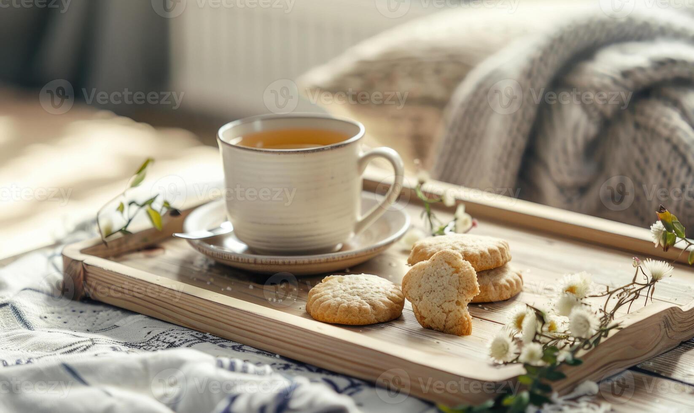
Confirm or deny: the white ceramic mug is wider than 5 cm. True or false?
true

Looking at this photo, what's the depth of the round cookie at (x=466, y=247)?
64.2 cm

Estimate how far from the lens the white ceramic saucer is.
67.2 cm

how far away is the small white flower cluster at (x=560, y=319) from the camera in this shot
61.7 cm

